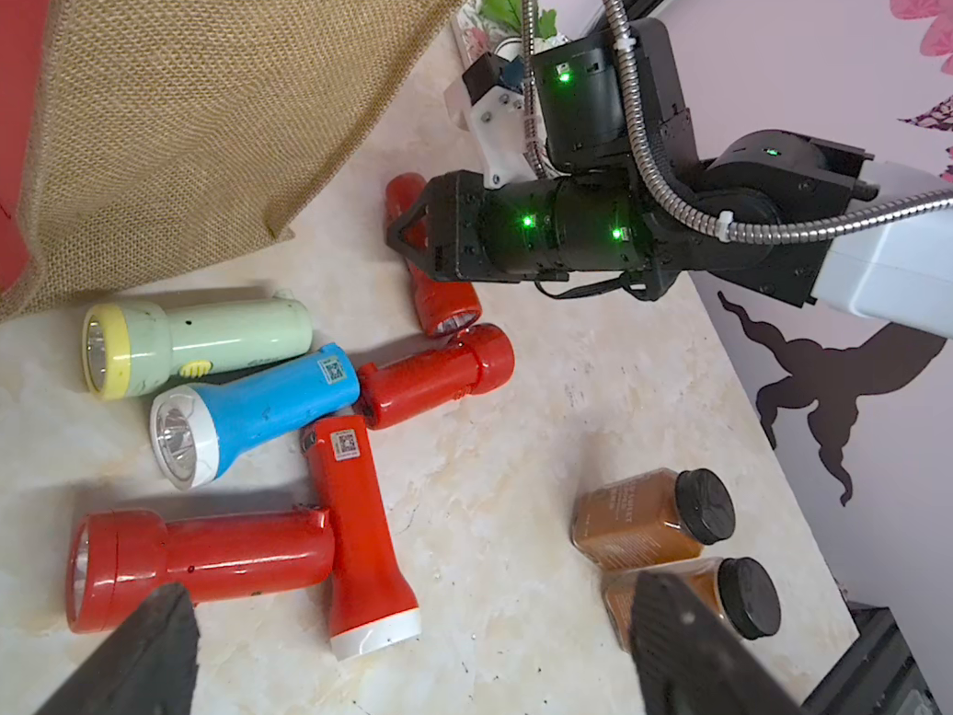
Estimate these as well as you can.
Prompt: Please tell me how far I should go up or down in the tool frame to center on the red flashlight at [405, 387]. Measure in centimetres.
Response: The gripper should go 15.2 cm down.

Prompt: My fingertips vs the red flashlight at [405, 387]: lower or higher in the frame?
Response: The fingertips are lower in the frame.

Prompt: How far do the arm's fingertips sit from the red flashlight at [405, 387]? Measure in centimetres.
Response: About 29.9 cm from the red flashlight at [405, 387].

